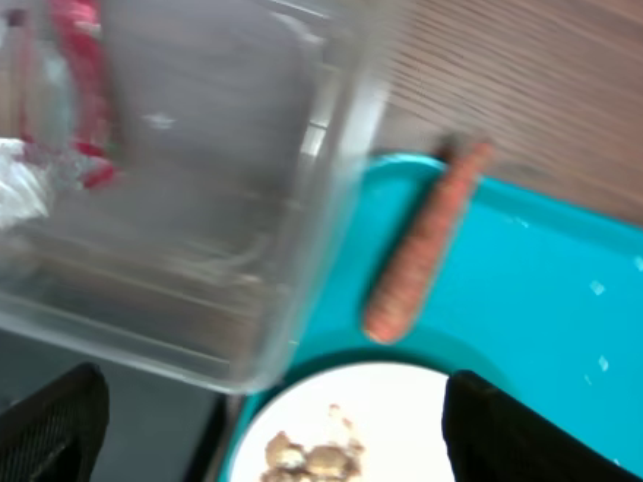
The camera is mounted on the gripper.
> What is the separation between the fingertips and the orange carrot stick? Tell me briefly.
From the end effector fingertips to the orange carrot stick it is 18 centimeters.
